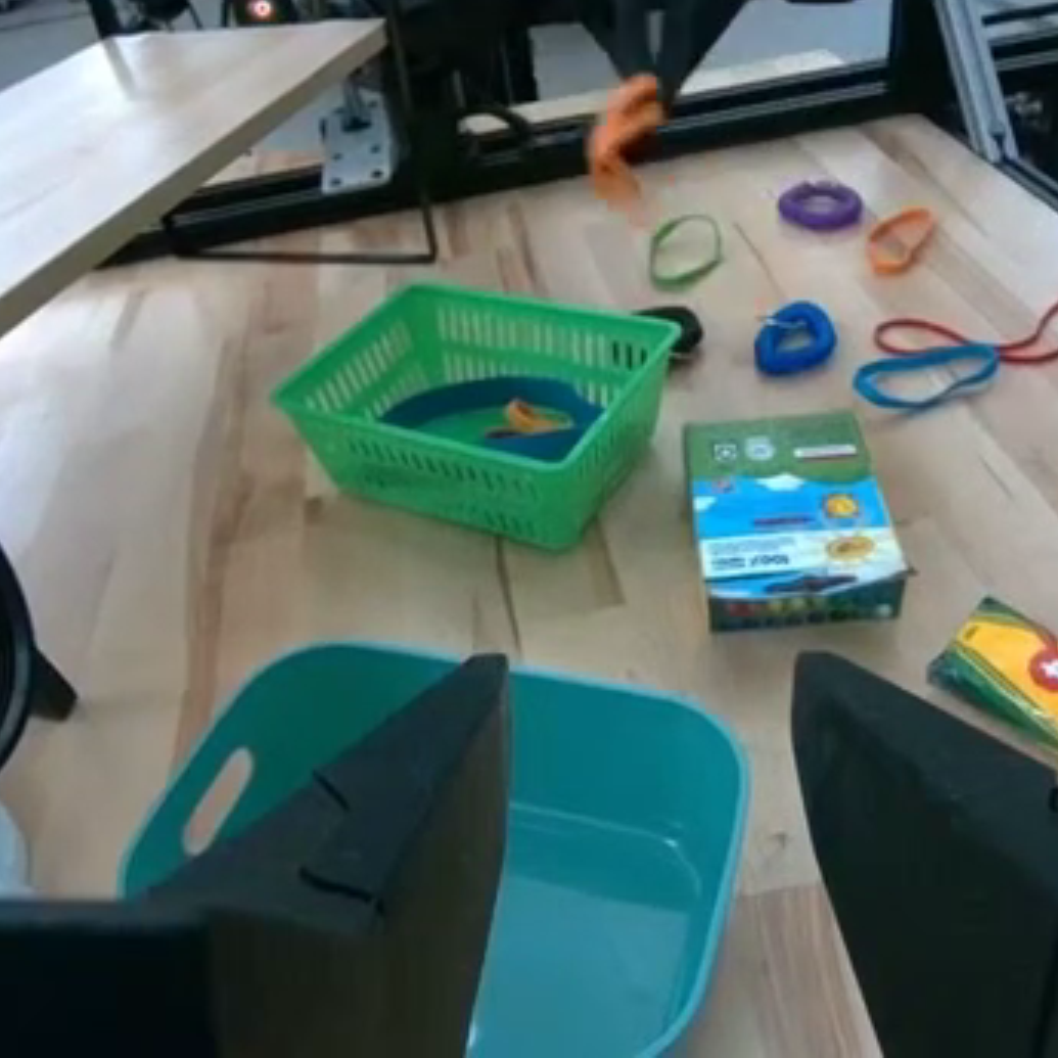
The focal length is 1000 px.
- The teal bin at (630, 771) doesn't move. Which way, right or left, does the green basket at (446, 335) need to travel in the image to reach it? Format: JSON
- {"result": "right"}
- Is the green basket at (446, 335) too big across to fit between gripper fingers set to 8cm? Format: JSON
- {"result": true}
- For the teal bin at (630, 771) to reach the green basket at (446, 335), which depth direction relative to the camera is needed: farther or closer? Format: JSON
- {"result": "farther"}
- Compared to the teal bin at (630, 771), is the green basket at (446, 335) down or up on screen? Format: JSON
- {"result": "up"}
